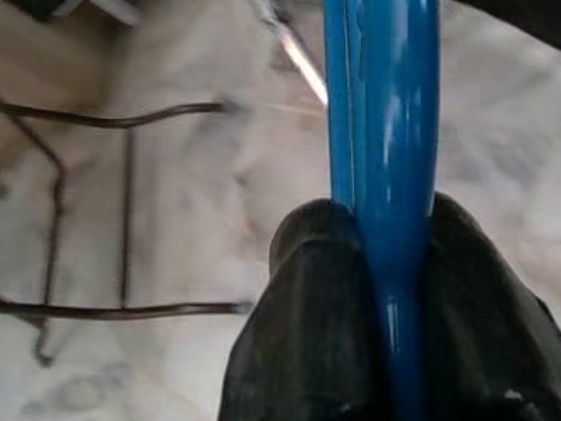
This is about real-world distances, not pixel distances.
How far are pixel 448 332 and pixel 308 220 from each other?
0.023m

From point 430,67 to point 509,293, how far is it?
0.090 ft

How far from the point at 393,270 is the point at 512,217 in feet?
2.751

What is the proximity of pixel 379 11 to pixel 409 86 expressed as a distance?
1.0 centimetres

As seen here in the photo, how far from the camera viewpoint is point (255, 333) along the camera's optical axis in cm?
6.3

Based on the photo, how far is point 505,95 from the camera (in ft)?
2.939

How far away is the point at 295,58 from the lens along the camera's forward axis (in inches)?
33.94

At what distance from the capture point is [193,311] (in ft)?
3.430

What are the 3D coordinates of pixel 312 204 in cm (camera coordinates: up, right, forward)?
(0.1, 0.4, 7.9)

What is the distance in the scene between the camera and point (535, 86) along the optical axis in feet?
2.857

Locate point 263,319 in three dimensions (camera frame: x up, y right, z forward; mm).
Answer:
(-12, -2, 64)

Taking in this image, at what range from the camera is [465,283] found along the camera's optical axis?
6.3 centimetres

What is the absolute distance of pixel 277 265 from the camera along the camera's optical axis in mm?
73

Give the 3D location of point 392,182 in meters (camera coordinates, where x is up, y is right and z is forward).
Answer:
(0.003, 0.013, 0.066)

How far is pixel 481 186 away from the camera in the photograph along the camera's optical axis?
0.878 metres

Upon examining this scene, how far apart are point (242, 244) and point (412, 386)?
3.556 feet

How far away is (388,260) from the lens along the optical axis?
6.8cm
